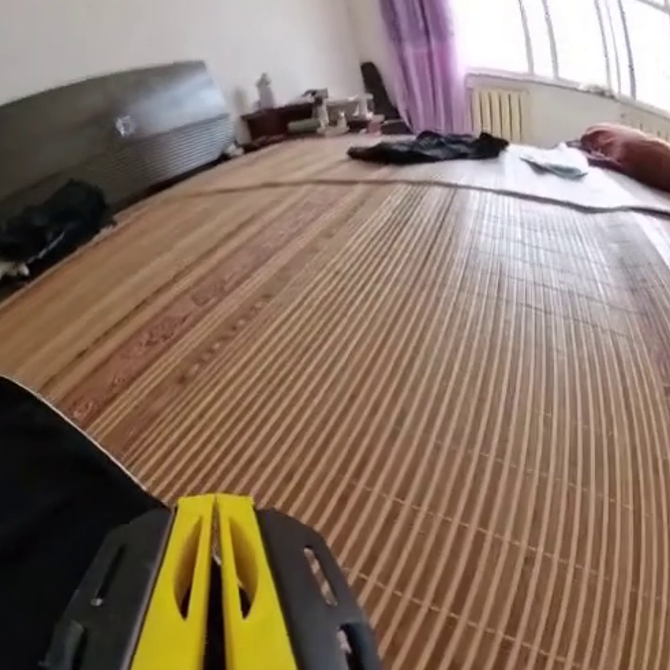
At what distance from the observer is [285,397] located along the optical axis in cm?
33.7

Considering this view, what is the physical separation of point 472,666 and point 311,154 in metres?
1.544

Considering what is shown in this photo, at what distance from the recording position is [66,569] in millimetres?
179

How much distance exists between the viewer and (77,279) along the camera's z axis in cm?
71.0

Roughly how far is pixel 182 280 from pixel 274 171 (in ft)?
2.538

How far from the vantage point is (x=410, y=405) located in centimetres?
31.9

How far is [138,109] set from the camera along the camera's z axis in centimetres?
156.6

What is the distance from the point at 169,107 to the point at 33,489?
2065 mm

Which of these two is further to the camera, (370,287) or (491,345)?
(370,287)

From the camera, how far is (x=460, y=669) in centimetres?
15.1

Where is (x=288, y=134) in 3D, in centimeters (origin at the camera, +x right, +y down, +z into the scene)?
(-20.0, -120.6, 223.3)

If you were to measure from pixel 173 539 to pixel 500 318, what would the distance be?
1.350ft

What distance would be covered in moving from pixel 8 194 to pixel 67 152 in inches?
12.65

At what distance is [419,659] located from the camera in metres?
0.157

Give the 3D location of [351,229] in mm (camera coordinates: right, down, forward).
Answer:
(32, -175, 661)

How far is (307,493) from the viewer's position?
0.252m

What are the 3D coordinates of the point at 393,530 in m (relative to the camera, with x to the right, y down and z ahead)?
(0.043, 0.119, 0.227)

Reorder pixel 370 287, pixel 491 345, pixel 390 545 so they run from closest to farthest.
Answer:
pixel 390 545 < pixel 491 345 < pixel 370 287

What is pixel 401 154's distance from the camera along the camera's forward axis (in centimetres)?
111.8

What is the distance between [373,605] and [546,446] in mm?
181

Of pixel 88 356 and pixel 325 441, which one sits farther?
pixel 88 356

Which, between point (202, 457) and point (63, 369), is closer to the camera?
point (202, 457)

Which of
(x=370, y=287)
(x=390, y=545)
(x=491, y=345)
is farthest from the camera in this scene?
(x=370, y=287)
